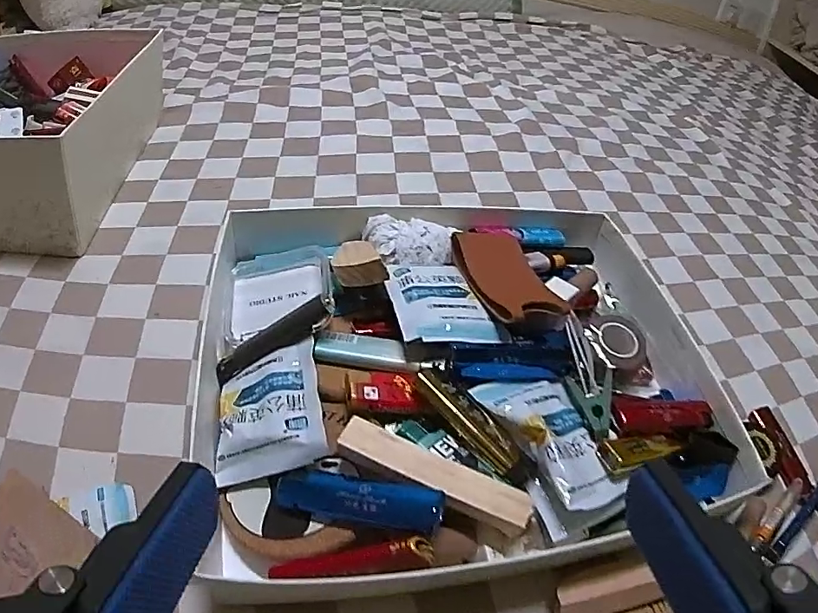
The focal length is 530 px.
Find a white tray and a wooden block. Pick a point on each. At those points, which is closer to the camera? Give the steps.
White tray: pixel (246, 233), depth ≈ 38.2 cm
Wooden block: pixel (477, 495), depth ≈ 23.5 cm
Depths: 23.5 < 38.2
Closer to the camera: wooden block
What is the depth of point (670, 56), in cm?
102.0
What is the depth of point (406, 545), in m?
0.209
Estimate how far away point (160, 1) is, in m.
0.839
